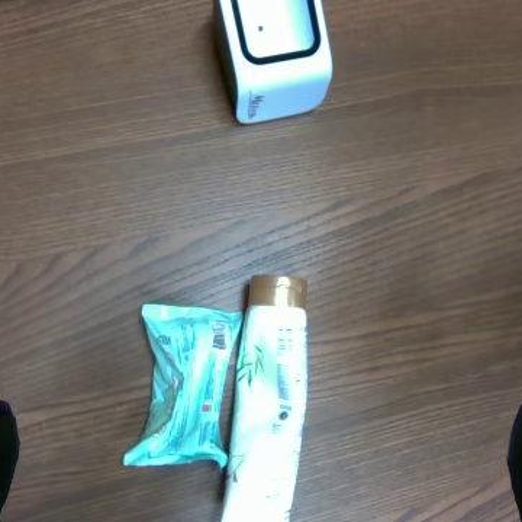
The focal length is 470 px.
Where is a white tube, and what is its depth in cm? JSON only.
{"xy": [271, 355], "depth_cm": 36.9}
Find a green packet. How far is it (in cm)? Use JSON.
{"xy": [190, 332], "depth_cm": 38.1}
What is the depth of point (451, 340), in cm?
44.4
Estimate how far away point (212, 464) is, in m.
0.391
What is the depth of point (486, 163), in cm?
48.8
